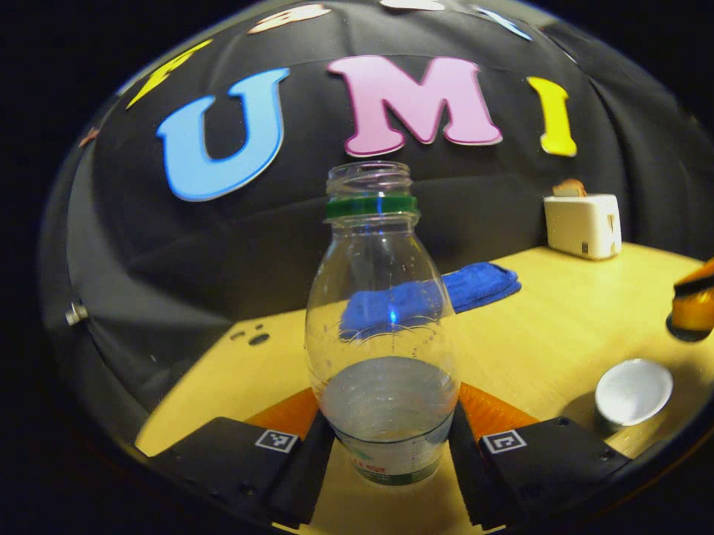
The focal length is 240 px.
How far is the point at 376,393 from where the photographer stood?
0.247 feet

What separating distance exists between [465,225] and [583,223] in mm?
295

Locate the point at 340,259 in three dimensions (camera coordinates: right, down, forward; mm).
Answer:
(-6, -3, 84)

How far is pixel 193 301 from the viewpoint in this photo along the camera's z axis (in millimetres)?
496

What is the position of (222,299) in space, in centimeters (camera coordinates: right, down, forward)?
(-33.5, 8.5, 50.8)

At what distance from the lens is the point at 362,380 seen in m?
0.076

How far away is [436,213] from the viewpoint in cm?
45.2

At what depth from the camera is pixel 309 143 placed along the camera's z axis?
0.384 meters

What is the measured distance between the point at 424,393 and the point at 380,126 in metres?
0.470

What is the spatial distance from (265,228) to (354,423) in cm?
44.3

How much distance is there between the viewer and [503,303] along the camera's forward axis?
0.333m

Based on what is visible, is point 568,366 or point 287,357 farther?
point 287,357

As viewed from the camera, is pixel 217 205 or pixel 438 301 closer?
pixel 438 301

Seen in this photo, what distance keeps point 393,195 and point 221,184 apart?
1.493 ft

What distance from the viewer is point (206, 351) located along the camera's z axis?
44.1cm

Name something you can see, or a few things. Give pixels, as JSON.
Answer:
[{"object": "white teacup", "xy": [633, 390]}, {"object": "clear water bottle", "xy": [386, 312]}]

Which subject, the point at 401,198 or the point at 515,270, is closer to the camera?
the point at 401,198

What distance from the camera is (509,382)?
0.597 feet
